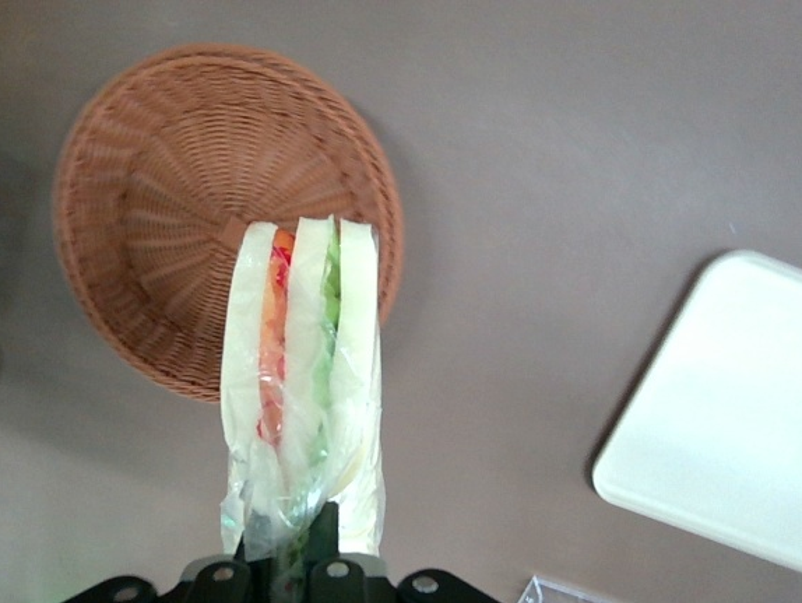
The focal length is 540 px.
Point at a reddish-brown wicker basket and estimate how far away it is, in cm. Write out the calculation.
Position in the image: (208, 140)
Endpoints: (72, 283), (373, 135)
Size in pixels = √((373 − 72)² + (283 − 135)²) = 335 px
Actual size ≈ 28.6 cm
Depth = focal length × actual size ÷ size in pixels = 540 × 28.6 ÷ 335 = 46.1 cm
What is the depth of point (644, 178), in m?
0.459
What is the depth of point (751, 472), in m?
0.534
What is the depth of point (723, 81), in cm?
43.3
